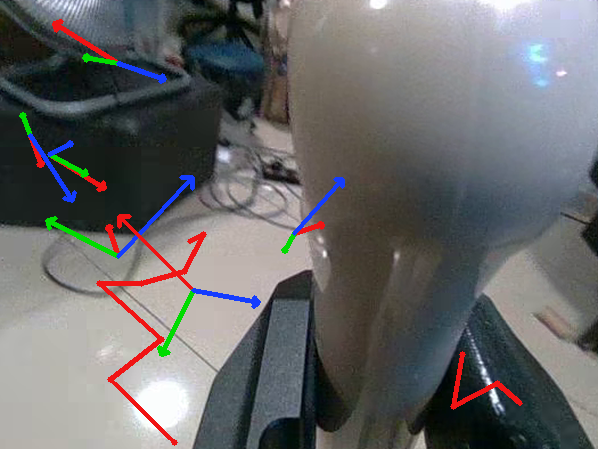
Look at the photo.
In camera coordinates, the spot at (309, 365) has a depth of 0.06 meters.
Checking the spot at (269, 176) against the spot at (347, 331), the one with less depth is the spot at (347, 331).
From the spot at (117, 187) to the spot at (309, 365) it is 1.03 meters.
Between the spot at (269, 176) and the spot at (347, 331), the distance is 1.36 meters.
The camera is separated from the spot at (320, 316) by 0.06 meters.
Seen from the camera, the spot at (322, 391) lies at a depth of 0.07 meters.
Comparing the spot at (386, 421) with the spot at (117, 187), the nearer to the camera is the spot at (386, 421).
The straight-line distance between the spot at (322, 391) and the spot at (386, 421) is 0.01 meters.
